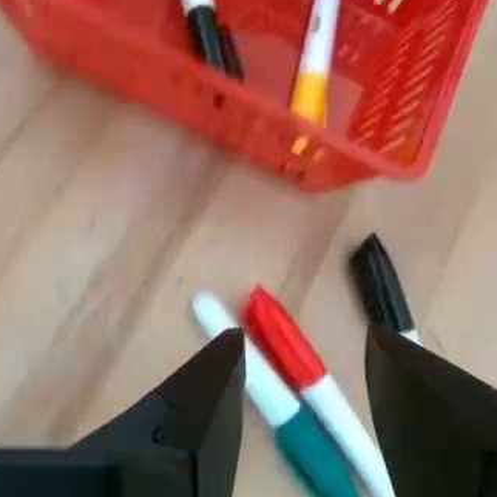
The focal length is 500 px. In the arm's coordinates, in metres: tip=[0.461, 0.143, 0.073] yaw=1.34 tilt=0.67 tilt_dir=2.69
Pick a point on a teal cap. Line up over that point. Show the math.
Teal cap: pixel (283, 432)
Where the gripper would land: (250, 366)
Gap right in the picture ≈ 0.012 m
Gap up in the picture ≈ -0.021 m
Picture right, in the arm's axes = (cos(yaw), sin(yaw)) = (cos(1.34), sin(1.34)) = (0.229, 0.973)
Picture up, in the arm's axes = (-sin(yaw), cos(yaw)) = (-0.973, 0.229)
Move = gap right × picture right + gap up × picture up = 0.012 × (0.229, 0.973) + (-0.021) × (-0.973, 0.229) = (0.023, 0.007) m
Target = tip + move = (0.461, 0.143) + (0.023, 0.007) = (0.484, 0.150) m
Length of the move = √(0.023² + 0.007²) = 0.024 m
Lined up already (within 0.02 m)? 0.024 ≥ 0.02, so no
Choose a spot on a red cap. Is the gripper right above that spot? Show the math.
Red cap: pixel (286, 338)
Where the gripper would land: (250, 366)
Gap right in the picture ≈ 0.012 m
Gap up in the picture ≈ 0.010 m
Picture right, in the arm's axes = (cos(yaw), sin(yaw)) = (cos(1.34), sin(1.34)) = (0.229, 0.973)
Picture up, in the arm's axes = (-sin(yaw), cos(yaw)) = (-0.973, 0.229)
Move = gap right × picture right + gap up × picture up = 0.012 × (0.229, 0.973) + 0.010 × (-0.973, 0.229) = (-0.007, 0.014) m
Target = tip + move = (0.461, 0.143) + (-0.007, 0.014) = (0.454, 0.157) m
Length of the move = √((-0.007)² + 0.014²) = 0.016 m
Lined up (within 0.02 m)? 0.016 < 0.02, so yes
